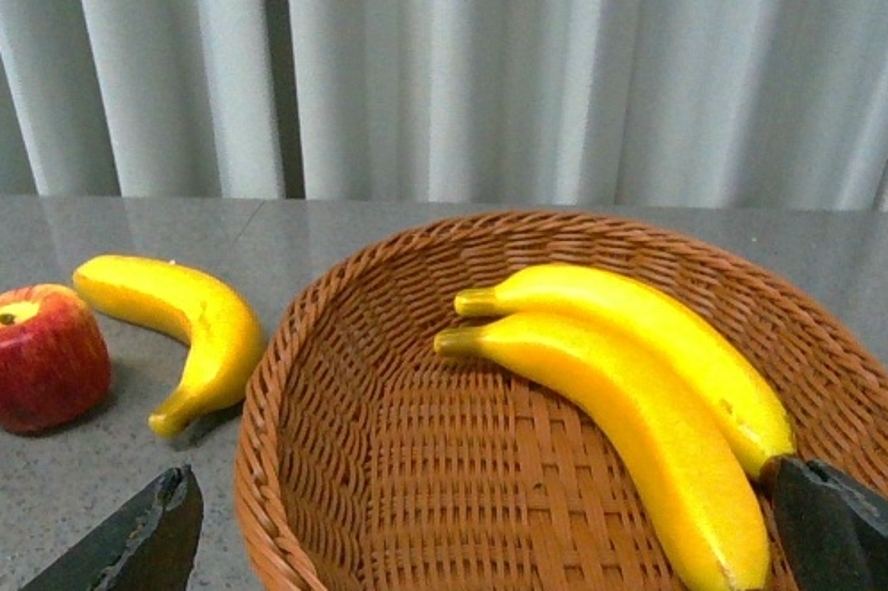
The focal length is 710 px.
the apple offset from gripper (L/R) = left: 18.7 cm
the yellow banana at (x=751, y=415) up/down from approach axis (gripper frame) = down: 11.3 cm
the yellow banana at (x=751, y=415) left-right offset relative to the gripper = right: 13.5 cm
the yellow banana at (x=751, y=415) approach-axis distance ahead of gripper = 16.2 cm
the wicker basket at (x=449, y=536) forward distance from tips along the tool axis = 12.6 cm
